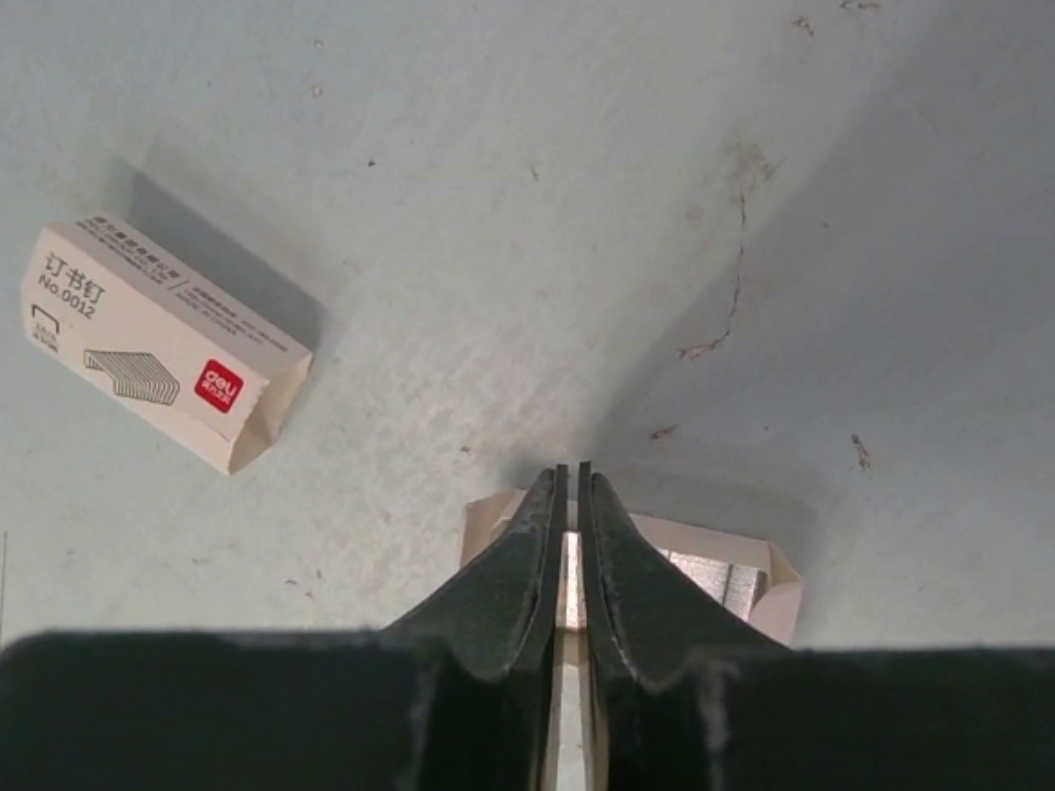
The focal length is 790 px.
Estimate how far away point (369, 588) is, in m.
0.18
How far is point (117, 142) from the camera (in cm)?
16.3
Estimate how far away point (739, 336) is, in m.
0.15
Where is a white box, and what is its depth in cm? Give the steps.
Location: (137, 323)
Edge pixels: (115, 397), (198, 276)
Apparent span = √((198 − 115)² + (397 − 276)²) = 147 px
Actual span ≈ 3.0 cm
Depth = focal length × actual span ÷ apparent span = 790 × 3.0 ÷ 147 = 16.1 cm
